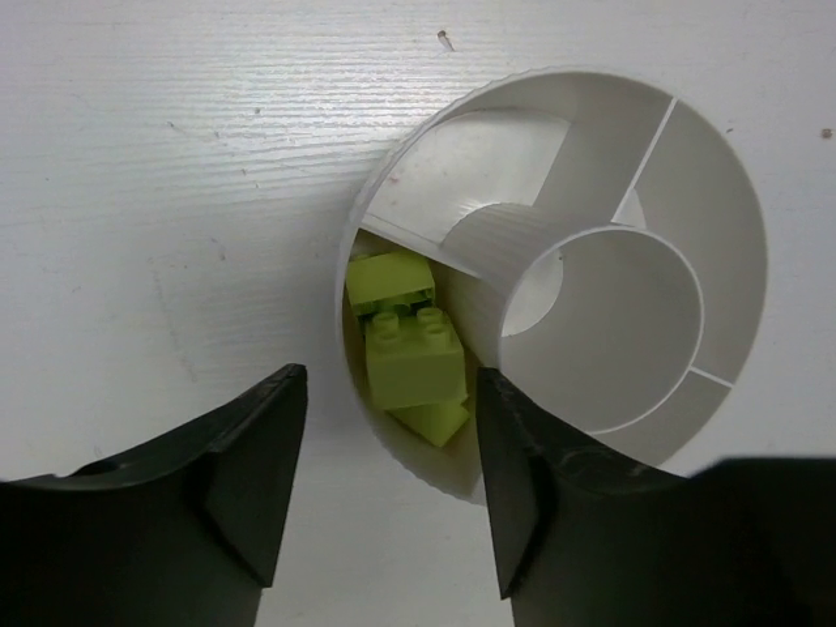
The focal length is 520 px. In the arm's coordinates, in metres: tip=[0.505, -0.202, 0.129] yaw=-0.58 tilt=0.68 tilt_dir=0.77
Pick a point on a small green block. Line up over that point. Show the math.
Small green block: at (436, 423)
Spot straight below the gripper: (383, 359)
Error right in the image ≈ 0.020 m
Error up in the image ≈ -0.027 m
Image right, in the arm's axes = (cos(yaw), sin(yaw)) = (cos(-0.58), sin(-0.58)) = (0.836, -0.548)
Image up, in the arm's axes = (-sin(yaw), cos(yaw)) = (0.548, 0.836)
Move = error right × image right + error up × image up = 0.020 × (0.836, -0.548) + (-0.027) × (0.548, 0.836) = (0.002, -0.034) m
Target = tip + move = (0.505, -0.202) + (0.002, -0.034) = (0.507, -0.236) m
Distance to move = √(0.002² + (-0.034)²) = 0.034 m
Lined up already (within 0.02 m)? 0.034 ≥ 0.02, so no
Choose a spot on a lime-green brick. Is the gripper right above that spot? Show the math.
Lime-green brick: at (413, 353)
Spot straight below the gripper: (383, 359)
Error right in the image ≈ 0.010 m
Error up in the image ≈ 0.002 m
Image right, in the arm's axes = (cos(yaw), sin(yaw)) = (cos(-0.58), sin(-0.58)) = (0.836, -0.548)
Image up, in the arm's axes = (-sin(yaw), cos(yaw)) = (0.548, 0.836)
Move = error right × image right + error up × image up = 0.010 × (0.836, -0.548) + 0.002 × (0.548, 0.836) = (0.009, -0.004) m
Target = tip + move = (0.505, -0.202) + (0.009, -0.004) = (0.514, -0.206) m
Distance to move = √(0.009² + (-0.004)²) = 0.010 m
Lined up (within 0.02 m)? 0.010 < 0.02, so yes
